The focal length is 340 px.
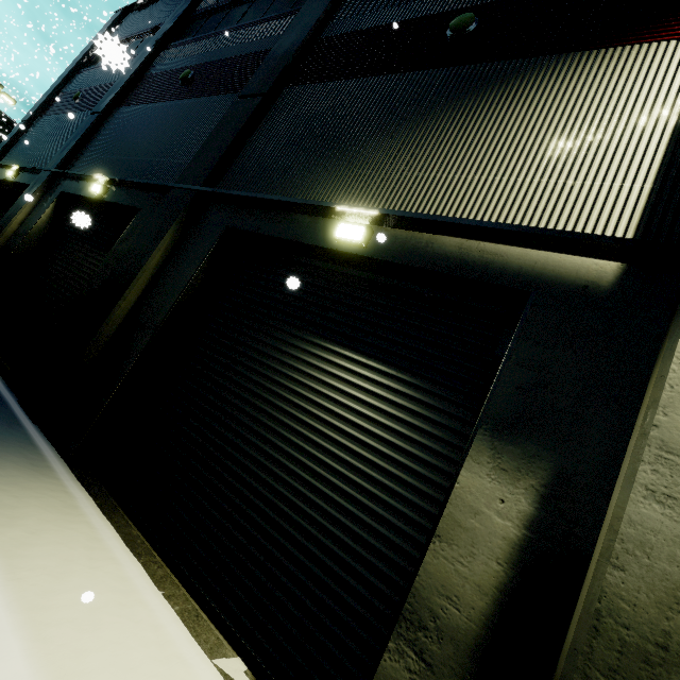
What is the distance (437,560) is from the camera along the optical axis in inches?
110

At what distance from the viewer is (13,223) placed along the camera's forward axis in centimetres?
1033

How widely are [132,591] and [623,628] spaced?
4003mm

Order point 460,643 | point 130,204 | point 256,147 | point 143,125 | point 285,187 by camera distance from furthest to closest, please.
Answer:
point 143,125 > point 130,204 > point 256,147 > point 285,187 > point 460,643

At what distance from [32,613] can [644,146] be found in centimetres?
692

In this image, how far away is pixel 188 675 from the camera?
277 cm

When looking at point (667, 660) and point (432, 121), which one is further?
point (432, 121)

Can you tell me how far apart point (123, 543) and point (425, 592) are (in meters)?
3.38

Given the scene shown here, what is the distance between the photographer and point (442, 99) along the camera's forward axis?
16.5 ft

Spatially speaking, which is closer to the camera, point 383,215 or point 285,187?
point 383,215

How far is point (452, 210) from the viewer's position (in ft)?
13.6

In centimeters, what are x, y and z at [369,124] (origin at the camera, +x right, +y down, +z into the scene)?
(47, -348, 550)

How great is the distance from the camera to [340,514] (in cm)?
356

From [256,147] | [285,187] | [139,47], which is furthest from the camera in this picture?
[139,47]

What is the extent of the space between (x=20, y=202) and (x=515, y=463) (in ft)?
48.8

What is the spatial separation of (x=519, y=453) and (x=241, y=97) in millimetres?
8506

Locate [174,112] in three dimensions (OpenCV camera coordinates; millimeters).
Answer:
(-4427, -6106, 9109)

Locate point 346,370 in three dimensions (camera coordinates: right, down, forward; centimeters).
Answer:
(9, 38, 423)

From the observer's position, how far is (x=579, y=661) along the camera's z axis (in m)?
2.11

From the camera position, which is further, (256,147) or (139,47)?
(139,47)

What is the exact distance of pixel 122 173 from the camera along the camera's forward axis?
883 cm

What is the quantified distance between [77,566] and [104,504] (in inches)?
63.6

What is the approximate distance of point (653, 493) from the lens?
2281 millimetres
